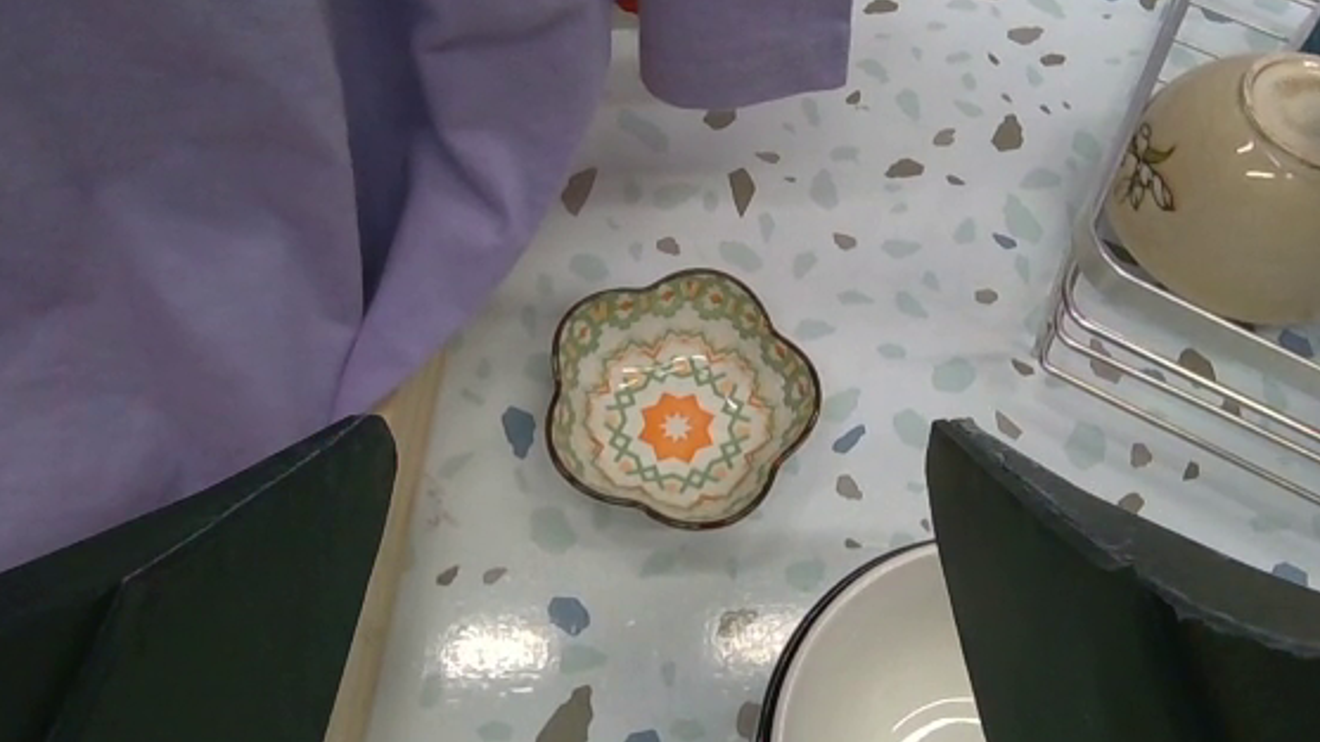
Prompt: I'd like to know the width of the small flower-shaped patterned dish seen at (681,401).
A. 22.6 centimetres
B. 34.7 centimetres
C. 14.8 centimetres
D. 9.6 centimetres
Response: D.

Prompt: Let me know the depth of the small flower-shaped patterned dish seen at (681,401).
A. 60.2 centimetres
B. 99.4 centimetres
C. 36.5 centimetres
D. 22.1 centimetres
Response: C.

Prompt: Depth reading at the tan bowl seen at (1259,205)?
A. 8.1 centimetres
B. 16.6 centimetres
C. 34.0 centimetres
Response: C.

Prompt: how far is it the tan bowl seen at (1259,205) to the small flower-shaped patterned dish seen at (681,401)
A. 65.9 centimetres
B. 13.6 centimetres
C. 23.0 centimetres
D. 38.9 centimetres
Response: C.

